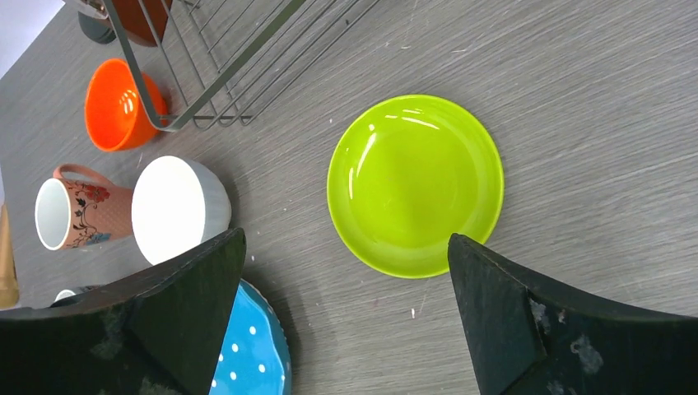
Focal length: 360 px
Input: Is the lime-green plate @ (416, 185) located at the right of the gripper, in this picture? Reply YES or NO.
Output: YES.
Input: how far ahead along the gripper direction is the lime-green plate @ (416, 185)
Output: 4.7 inches.
